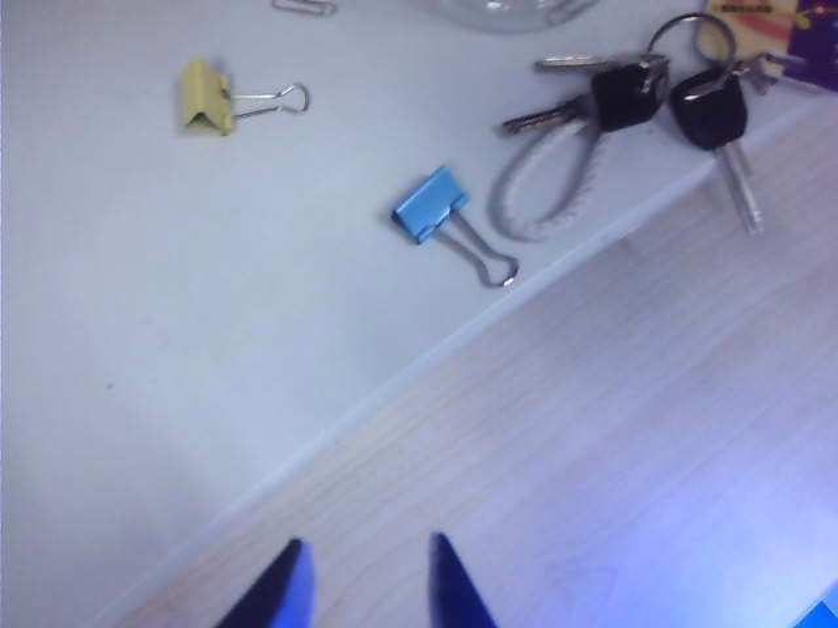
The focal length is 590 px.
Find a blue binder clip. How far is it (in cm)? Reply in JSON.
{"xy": [437, 202], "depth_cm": 21.1}
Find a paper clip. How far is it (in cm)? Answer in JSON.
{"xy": [204, 88], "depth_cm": 22.2}
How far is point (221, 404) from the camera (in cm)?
19.6
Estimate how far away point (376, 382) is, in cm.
19.8
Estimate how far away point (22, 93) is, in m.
0.237
